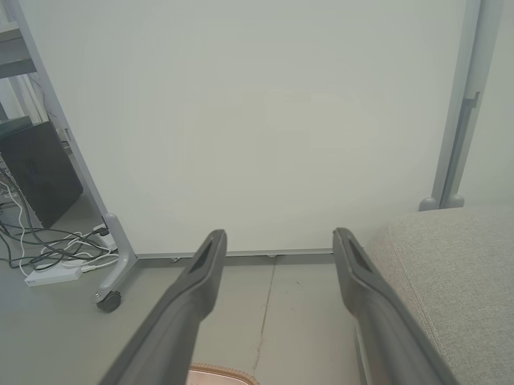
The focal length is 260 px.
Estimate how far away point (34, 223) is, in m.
1.253
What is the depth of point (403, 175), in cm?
68.8
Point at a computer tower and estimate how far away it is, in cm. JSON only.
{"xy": [25, 153], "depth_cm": 122.6}
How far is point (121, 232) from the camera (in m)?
0.842
